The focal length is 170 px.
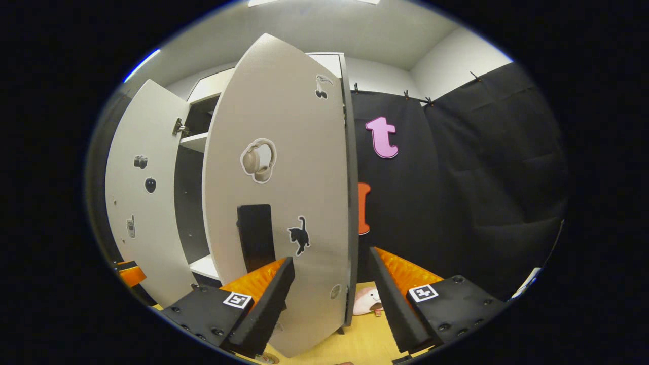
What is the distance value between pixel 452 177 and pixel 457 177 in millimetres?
33

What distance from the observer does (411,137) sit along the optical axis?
0.879 meters

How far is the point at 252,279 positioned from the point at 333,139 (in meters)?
0.287

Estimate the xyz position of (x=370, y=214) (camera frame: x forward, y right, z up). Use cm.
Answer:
(86.7, 25.4, -17.9)

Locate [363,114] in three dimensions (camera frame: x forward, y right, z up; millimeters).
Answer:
(901, 236, 505)

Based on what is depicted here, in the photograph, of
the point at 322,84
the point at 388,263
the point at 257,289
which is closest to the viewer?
the point at 257,289

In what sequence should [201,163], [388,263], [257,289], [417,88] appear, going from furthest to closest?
[417,88]
[201,163]
[388,263]
[257,289]

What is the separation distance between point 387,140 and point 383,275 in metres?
0.934

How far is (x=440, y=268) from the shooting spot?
738 mm

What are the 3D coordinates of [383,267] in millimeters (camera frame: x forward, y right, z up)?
(107, 45, -73)

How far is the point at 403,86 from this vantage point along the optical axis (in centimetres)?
141.0

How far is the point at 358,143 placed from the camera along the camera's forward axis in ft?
2.918

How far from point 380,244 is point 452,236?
18.78 inches

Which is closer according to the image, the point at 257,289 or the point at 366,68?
the point at 257,289

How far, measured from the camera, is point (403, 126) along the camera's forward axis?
2.923 feet

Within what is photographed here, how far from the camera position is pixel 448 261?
2.310ft

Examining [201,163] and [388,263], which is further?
[201,163]

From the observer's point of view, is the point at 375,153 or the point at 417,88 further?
the point at 417,88

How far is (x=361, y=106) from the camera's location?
2.970 ft

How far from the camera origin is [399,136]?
0.886 metres

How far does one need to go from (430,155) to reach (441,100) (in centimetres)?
48.9

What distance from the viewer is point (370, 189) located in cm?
87.4

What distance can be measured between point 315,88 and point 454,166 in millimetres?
943
